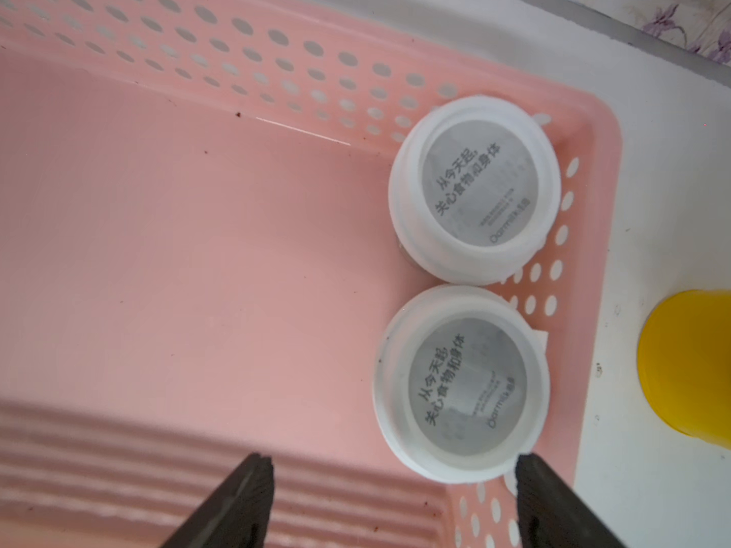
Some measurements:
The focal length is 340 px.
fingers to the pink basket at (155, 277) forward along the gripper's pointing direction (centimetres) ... 11.0
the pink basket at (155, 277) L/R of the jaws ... left
